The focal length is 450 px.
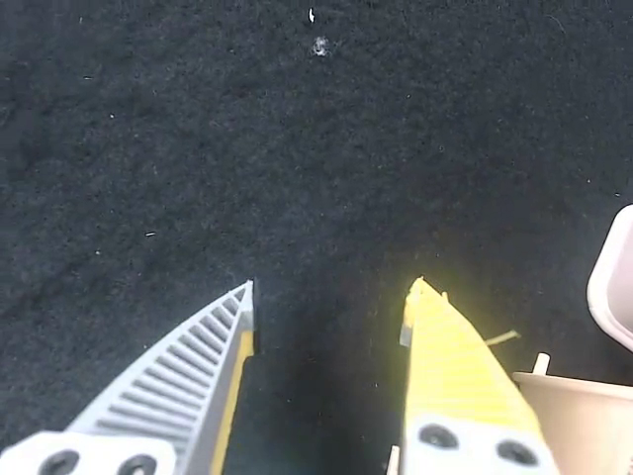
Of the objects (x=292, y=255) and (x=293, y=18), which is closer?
(x=292, y=255)

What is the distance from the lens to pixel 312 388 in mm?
171

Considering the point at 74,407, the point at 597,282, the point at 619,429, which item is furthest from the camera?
the point at 597,282

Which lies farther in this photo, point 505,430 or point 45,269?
point 45,269

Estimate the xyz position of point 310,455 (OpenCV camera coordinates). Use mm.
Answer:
(2, 82, 165)

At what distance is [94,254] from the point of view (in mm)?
168

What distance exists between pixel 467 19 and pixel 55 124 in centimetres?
20.2

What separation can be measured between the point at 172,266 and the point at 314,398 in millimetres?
73

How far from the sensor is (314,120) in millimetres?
200

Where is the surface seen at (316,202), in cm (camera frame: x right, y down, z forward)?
(0.5, -1.2, 19.1)

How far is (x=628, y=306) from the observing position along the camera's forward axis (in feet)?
0.623

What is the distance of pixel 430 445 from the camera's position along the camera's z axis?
78 mm

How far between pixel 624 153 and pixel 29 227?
0.276 m

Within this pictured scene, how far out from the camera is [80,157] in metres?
0.176

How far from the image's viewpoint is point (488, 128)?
0.218 meters

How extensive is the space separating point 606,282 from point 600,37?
14.3 centimetres

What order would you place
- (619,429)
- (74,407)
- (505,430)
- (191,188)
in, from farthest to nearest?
(191,188), (74,407), (619,429), (505,430)

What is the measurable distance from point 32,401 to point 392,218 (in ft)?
0.495

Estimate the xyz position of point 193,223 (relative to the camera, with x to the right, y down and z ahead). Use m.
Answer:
(-0.044, -0.003, 0.178)

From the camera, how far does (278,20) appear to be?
0.685ft

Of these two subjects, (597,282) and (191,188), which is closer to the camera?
(191,188)

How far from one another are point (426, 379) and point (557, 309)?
0.137 metres

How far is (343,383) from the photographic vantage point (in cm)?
17.3
